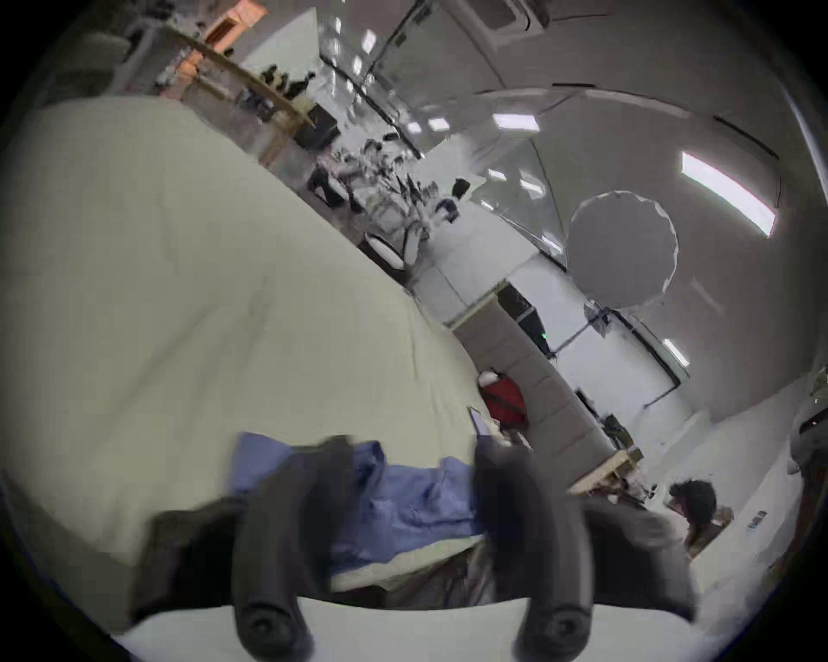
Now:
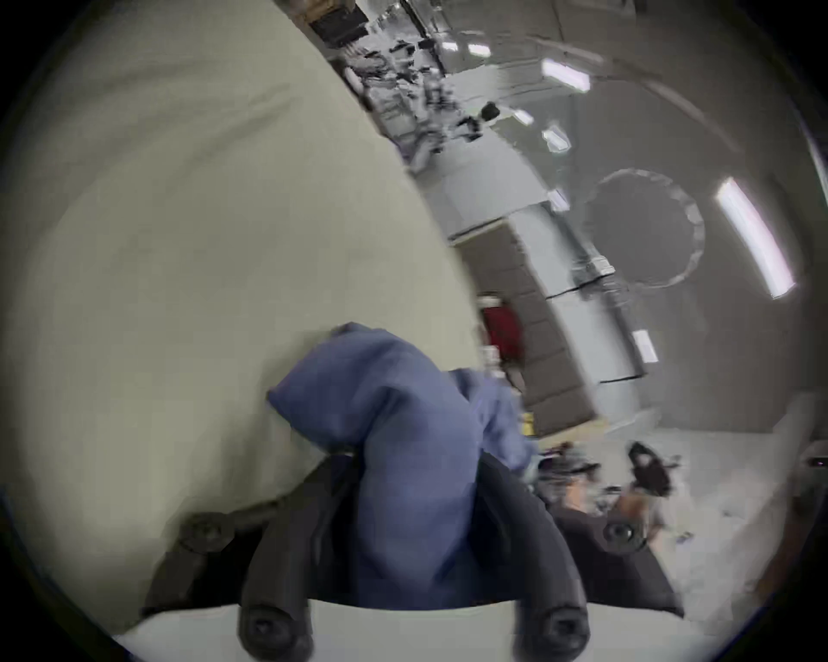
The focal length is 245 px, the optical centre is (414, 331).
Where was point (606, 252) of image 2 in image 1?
[588, 289]
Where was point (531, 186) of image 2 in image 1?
[520, 243]
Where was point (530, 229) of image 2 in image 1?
[533, 282]
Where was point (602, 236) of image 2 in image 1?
[585, 277]
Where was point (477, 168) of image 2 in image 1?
[464, 245]
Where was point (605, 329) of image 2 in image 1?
[632, 353]
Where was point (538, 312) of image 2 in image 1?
[538, 373]
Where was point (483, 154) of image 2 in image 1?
[465, 231]
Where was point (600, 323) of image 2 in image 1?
[625, 349]
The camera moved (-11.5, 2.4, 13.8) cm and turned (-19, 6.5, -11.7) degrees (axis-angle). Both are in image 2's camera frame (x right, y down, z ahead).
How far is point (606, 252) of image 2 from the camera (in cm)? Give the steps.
Same point in image 1: (588, 289)
Lens distortion: too large to triangulate
Depth by eye ≈ 119.2 cm
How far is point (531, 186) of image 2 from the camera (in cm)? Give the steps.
Same point in image 1: (520, 243)
Lens distortion: too large to triangulate
Depth by eye ≈ 246.7 cm
